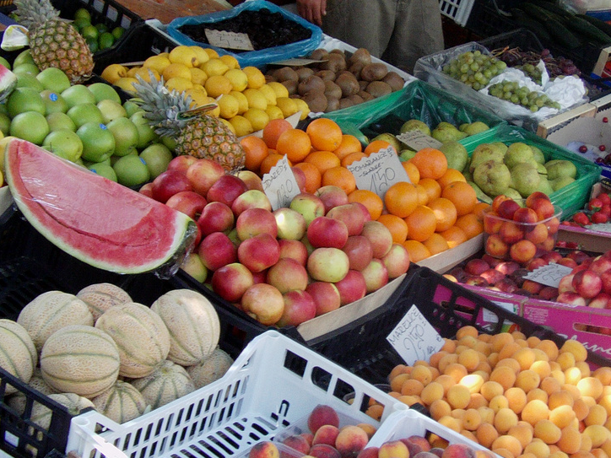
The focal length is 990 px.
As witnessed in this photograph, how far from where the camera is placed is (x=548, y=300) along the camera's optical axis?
3054 millimetres

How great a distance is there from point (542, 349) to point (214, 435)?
917 mm

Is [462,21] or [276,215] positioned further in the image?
[462,21]

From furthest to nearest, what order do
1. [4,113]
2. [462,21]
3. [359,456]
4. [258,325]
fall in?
[462,21]
[4,113]
[258,325]
[359,456]

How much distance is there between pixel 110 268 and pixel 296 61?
180 centimetres

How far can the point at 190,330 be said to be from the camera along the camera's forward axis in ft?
8.03

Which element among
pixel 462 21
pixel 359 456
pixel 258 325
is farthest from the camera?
pixel 462 21

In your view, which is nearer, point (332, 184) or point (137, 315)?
point (137, 315)

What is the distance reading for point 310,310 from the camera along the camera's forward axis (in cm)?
265

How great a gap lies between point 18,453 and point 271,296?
0.78 m

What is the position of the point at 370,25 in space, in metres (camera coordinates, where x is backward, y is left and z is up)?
(-4.69, -0.31, 0.97)

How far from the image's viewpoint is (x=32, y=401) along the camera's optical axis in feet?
7.02

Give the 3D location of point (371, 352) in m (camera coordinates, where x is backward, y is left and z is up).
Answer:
(-2.89, -0.19, -0.36)

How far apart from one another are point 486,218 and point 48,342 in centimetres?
165

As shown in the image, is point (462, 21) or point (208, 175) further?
point (462, 21)

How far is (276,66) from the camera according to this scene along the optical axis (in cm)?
416

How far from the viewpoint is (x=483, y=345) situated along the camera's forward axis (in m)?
2.71

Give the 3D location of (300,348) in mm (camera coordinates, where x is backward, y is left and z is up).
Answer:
(-2431, 14, -295)

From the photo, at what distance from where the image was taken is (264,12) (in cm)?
432

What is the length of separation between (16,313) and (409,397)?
1079mm

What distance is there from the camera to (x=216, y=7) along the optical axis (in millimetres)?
4475

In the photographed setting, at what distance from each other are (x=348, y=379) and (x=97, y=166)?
3.77 feet

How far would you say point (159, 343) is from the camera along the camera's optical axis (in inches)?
93.8
